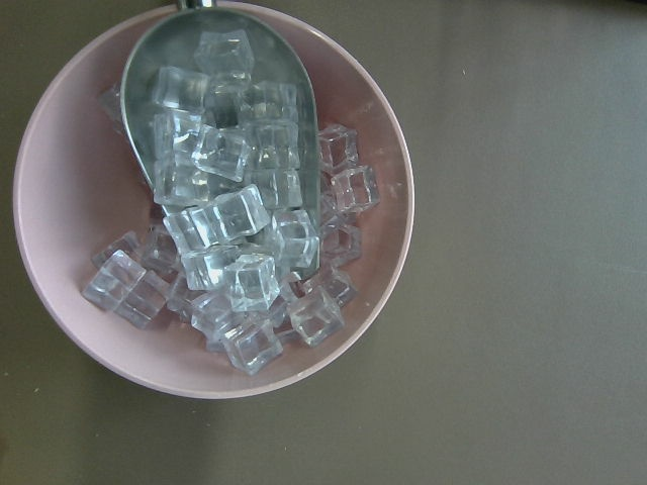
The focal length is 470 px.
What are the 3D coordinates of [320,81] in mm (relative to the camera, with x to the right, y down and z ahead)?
(-2, -91, 266)

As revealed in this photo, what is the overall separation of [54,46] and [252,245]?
0.732 feet

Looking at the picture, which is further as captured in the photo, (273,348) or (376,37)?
(376,37)

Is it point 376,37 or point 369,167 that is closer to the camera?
point 369,167

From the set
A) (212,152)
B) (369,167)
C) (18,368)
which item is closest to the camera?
(212,152)

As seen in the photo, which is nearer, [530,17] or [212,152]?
[212,152]

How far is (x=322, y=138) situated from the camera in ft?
0.936

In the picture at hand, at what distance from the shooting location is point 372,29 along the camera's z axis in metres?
0.339

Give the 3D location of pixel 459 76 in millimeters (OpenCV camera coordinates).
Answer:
(98, -120, 341)

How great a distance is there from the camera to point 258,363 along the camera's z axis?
25.4 centimetres

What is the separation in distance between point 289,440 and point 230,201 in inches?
7.43

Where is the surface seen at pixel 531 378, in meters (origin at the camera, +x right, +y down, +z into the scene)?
(0.151, 0.101, 0.342)

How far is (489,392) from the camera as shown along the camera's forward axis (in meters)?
0.341

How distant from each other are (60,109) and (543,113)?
0.316 metres

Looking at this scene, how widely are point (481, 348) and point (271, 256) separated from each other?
0.185 metres

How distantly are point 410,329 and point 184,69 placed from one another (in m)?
0.226

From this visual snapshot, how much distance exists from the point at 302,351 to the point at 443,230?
0.144 m

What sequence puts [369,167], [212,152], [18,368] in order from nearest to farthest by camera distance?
[212,152] < [369,167] < [18,368]

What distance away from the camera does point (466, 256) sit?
0.340 meters

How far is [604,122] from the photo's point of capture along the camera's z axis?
346 mm

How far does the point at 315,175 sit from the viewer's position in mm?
242

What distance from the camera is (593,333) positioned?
34.4cm

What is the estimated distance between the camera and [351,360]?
33.6cm
